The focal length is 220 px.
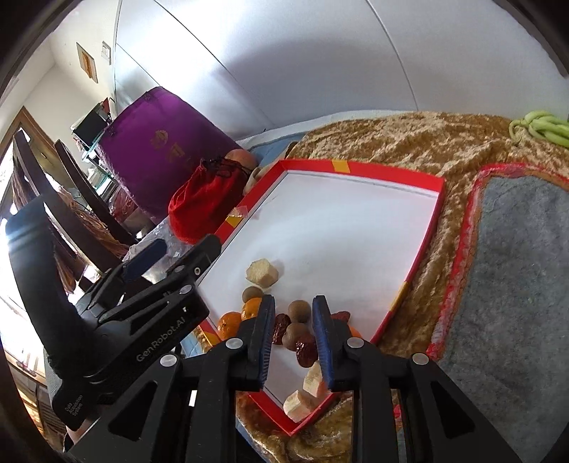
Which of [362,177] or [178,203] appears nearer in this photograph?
[362,177]

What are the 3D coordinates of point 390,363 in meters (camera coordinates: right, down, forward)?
(0.038, 0.045, 0.067)

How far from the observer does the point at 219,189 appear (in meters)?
0.34

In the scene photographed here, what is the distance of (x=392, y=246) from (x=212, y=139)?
474mm

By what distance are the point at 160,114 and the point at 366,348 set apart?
519 millimetres

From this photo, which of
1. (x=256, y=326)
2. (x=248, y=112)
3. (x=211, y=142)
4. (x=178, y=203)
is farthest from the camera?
(x=248, y=112)

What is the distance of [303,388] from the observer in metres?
0.14

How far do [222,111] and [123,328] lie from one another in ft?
2.30

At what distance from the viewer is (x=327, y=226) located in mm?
249

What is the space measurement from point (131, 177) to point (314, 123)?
1.387 feet

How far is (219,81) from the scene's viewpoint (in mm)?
459

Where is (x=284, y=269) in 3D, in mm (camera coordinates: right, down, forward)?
(-7, 28, 245)

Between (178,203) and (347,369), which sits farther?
(178,203)

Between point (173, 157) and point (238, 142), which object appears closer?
point (173, 157)

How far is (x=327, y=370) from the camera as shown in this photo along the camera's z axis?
70mm

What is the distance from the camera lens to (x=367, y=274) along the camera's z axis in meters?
0.19

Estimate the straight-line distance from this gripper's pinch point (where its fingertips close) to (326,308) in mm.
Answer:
29

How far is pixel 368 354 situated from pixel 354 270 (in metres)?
0.13

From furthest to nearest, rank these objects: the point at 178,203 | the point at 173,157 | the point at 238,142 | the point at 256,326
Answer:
the point at 238,142 > the point at 173,157 > the point at 178,203 > the point at 256,326

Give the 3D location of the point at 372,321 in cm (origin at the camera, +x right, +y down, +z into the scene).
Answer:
(6.8, 6.3, 16.4)

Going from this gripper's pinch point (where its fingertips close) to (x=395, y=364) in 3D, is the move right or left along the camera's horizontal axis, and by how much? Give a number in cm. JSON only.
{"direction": "right", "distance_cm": 3.8}

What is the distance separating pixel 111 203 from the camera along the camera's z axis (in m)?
0.60

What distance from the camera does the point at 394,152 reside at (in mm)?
244

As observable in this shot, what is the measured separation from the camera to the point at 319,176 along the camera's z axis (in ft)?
1.02

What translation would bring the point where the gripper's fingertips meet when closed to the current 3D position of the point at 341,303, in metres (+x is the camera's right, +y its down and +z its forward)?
(0.045, 0.016, 0.059)

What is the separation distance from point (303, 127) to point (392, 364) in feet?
1.53

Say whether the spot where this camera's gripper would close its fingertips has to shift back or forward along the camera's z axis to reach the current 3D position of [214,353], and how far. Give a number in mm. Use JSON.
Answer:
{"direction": "back", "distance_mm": 59}
